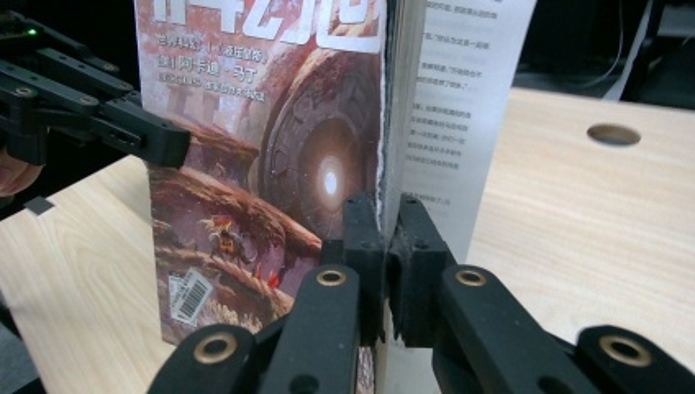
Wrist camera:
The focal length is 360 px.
The z-distance from the camera to the point at (305, 40) is one hundred thirty-nine millimetres.
Of the point at (536, 168) and the point at (313, 128), the one nearer the lens is the point at (313, 128).
The distance of the point at (30, 276) from the point at (269, 87) is about three hundred fifty-three millimetres.
The point at (30, 276) sits three hundred forty-four millimetres from the camera.
Measured from the camera, the point at (269, 87) is one hundred fifty-nine millimetres away.
The camera is separated from the point at (595, 77) by one thousand nine hundred thirty-six millimetres.
The point at (608, 196) is at a depth of three hundred twenty-five millimetres.
